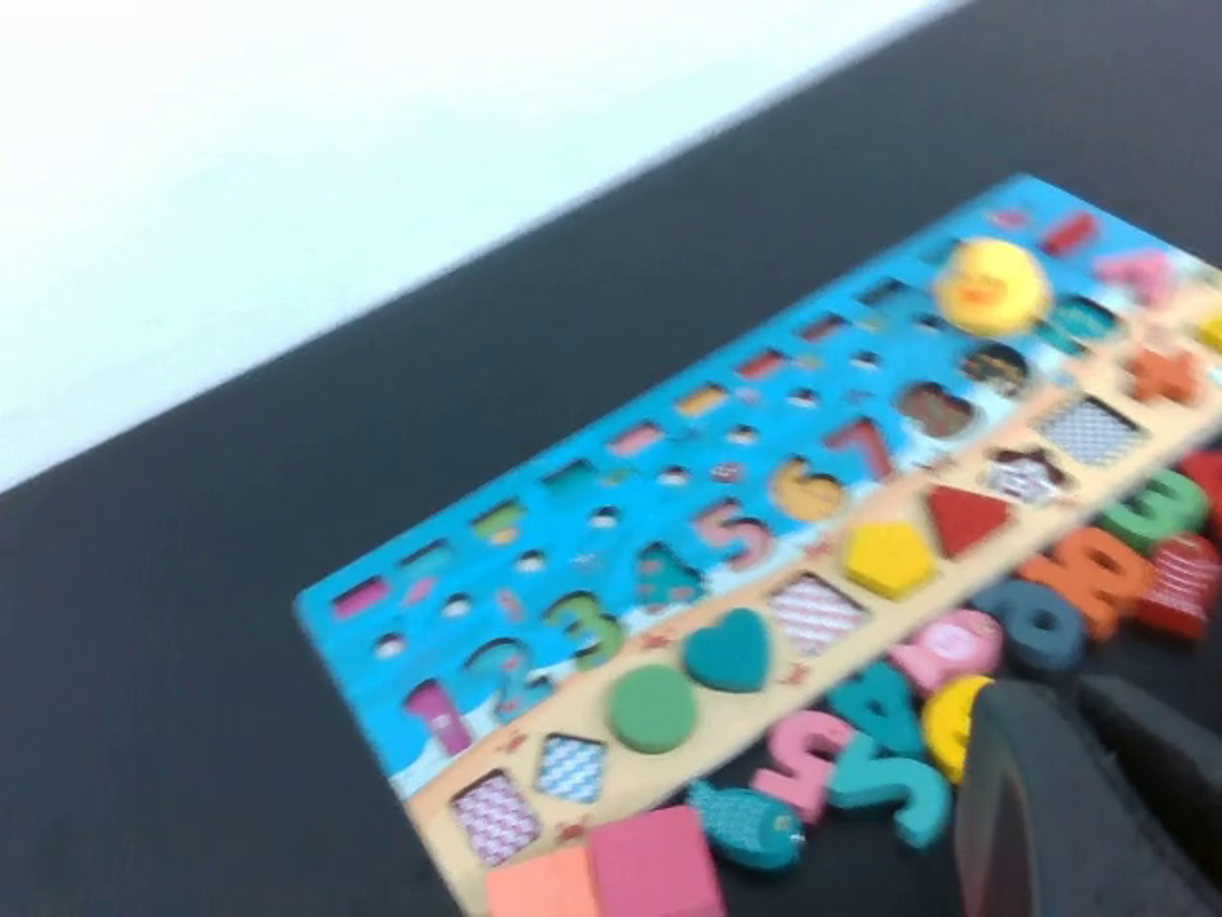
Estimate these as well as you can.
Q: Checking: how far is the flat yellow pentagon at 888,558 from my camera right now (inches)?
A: About 18.6 inches
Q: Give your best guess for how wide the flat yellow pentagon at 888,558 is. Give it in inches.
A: About 1.4 inches
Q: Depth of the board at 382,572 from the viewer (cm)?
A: About 52.6 centimeters
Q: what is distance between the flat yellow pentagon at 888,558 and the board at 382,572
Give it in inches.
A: About 8.8 inches
